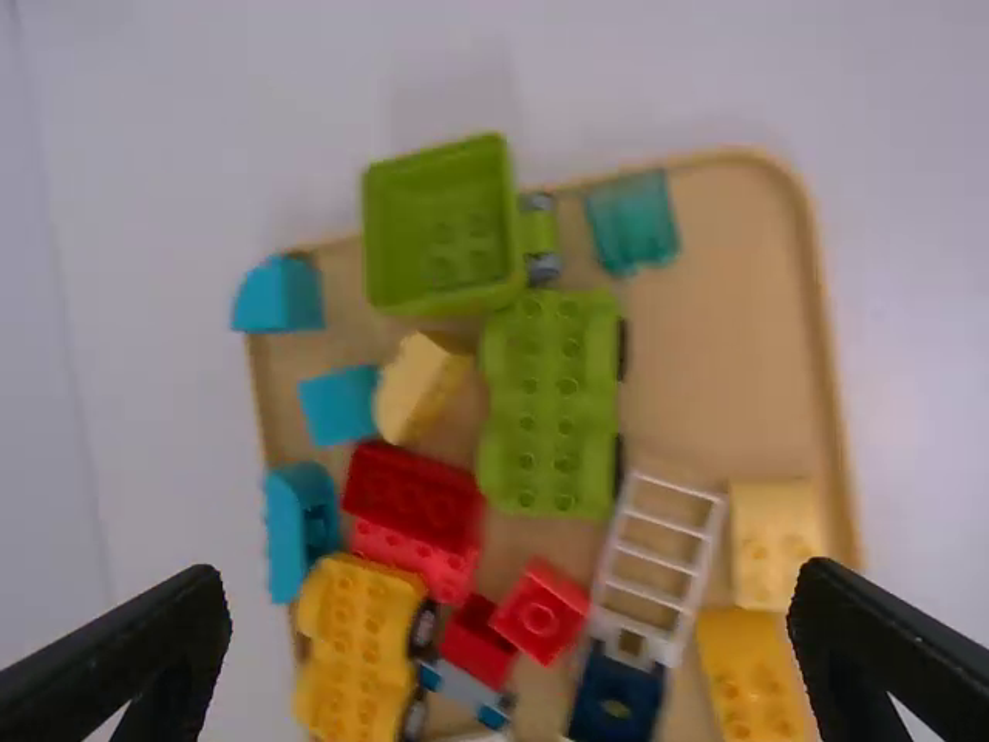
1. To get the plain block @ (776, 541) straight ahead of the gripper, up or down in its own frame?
down
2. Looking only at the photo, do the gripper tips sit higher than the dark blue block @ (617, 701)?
yes
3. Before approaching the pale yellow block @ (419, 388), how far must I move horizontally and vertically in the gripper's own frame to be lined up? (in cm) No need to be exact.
4 cm to the left; 5 cm down
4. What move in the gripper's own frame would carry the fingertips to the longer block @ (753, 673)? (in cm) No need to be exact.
10 cm to the right; 14 cm down; 9 cm forward
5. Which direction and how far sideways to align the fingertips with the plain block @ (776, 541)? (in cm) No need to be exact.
10 cm to the right
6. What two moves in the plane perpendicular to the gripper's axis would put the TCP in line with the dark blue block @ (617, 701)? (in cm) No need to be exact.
4 cm to the right; 14 cm down
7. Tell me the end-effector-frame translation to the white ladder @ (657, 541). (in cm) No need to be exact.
6 cm to the right; 10 cm down; 13 cm forward
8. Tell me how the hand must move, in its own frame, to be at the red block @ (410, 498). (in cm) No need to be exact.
4 cm to the left; 10 cm down; 15 cm forward
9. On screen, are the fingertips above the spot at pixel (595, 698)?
yes
